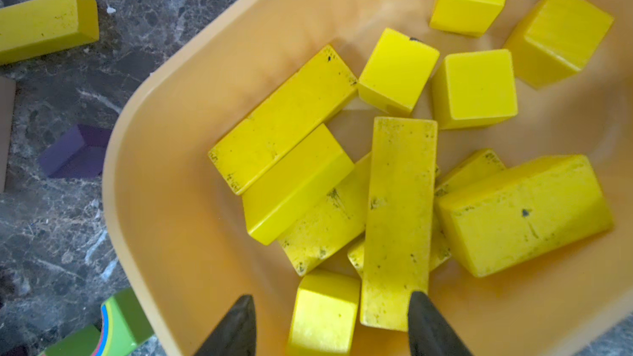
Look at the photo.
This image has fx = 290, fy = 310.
- What is the depth gap between the gripper fingertips and the long yellow bar at x=405, y=139, along the approach direction only?
Options: 2.4 cm | 3.8 cm | 6.0 cm | 1.5 cm
- 6.0 cm
- The gripper needs to line up with the long yellow bar at x=405, y=139; what side-to-side move does that take?
Options: 3.4 cm left | 3.4 cm right
- 3.4 cm right
